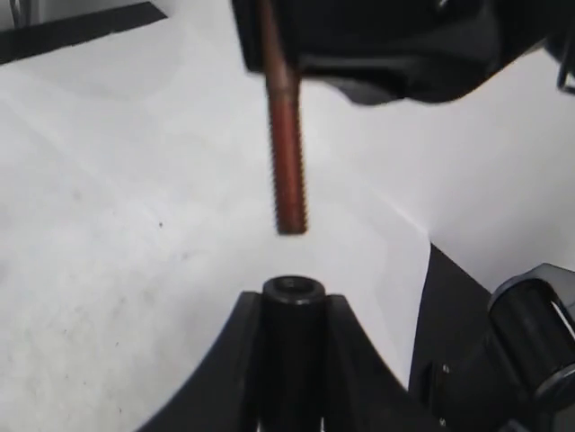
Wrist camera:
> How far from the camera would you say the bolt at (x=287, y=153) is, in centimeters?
12.4 centimeters
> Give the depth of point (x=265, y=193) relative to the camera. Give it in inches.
21.3 inches
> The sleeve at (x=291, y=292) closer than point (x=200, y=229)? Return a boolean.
true
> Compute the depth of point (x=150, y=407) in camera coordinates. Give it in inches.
12.3 inches
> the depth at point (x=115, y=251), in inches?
15.3 inches
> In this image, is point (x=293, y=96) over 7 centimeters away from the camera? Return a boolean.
true
